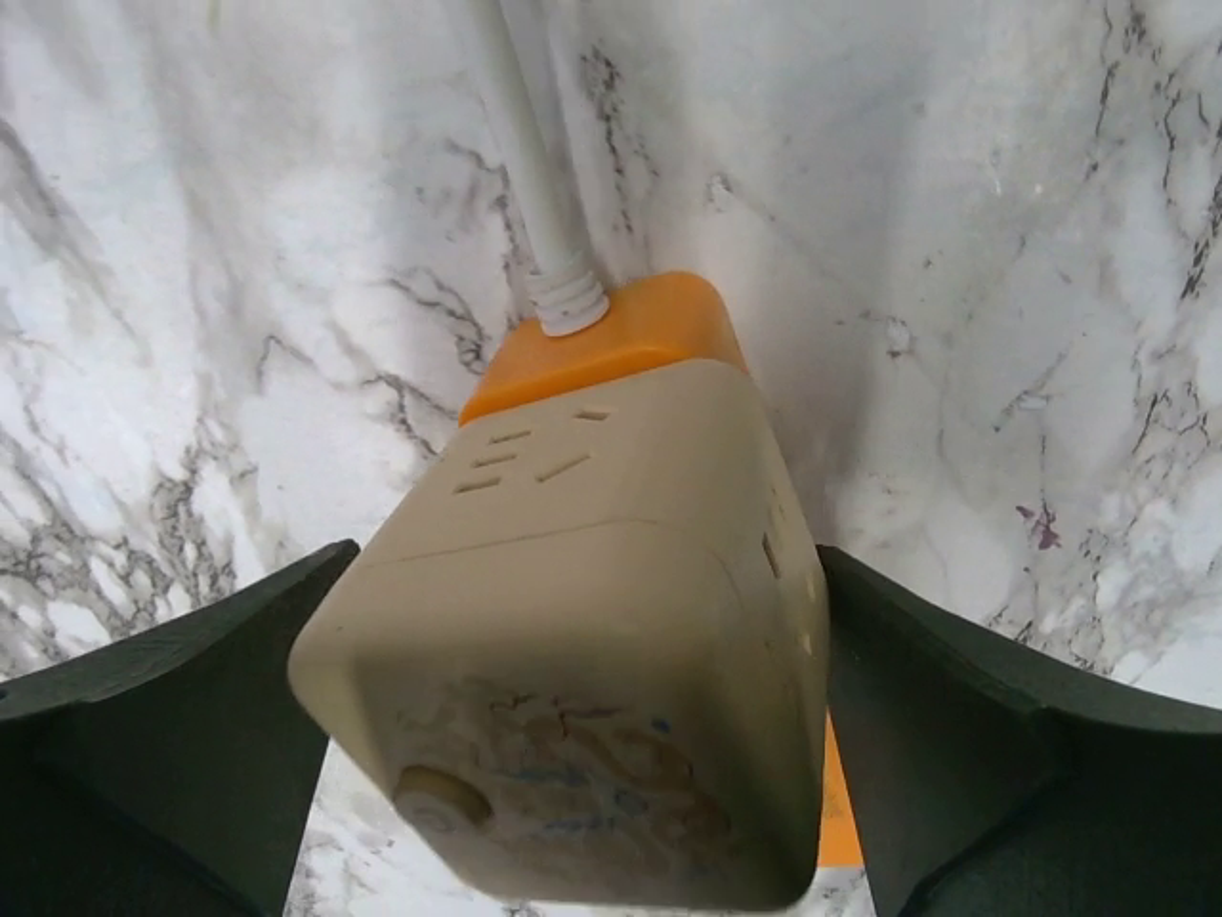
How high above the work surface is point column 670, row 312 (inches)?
0.7
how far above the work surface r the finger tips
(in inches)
1.3
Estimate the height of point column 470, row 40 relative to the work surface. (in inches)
0.0
